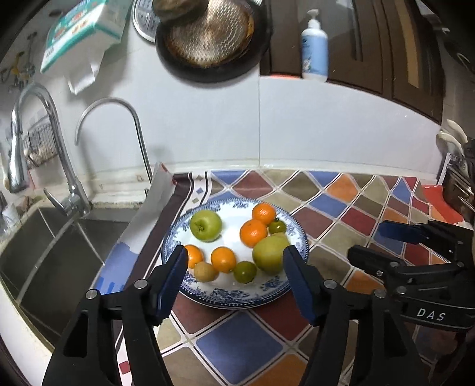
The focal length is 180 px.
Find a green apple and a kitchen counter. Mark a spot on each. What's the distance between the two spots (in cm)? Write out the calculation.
Green apple: pixel (205, 225), depth ~ 25.9 cm
Kitchen counter: pixel (350, 207), depth ~ 33.5 cm
Gap across the image ~ 29.0 cm
Depth gap = 33.5 - 25.9 = 7.6 cm
Straight-line distance = sqrt(gap across the image**2 + depth gap**2) = sqrt(29.0**2 + 7.6**2) = 30.0 cm
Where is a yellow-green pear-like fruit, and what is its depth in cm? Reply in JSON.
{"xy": [271, 253], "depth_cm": 20.7}
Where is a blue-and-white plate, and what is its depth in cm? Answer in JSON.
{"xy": [237, 294], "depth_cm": 19.5}
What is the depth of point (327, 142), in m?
0.37
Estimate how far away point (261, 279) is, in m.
0.21
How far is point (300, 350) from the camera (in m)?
0.14
